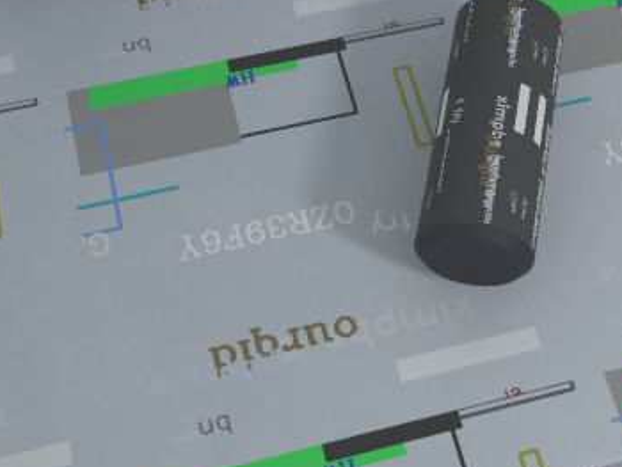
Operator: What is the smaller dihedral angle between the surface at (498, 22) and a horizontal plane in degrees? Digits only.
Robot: 12
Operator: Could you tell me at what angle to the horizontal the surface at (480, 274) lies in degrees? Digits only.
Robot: 90
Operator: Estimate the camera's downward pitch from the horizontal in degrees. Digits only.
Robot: 62
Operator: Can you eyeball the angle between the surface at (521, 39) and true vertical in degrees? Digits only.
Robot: 76
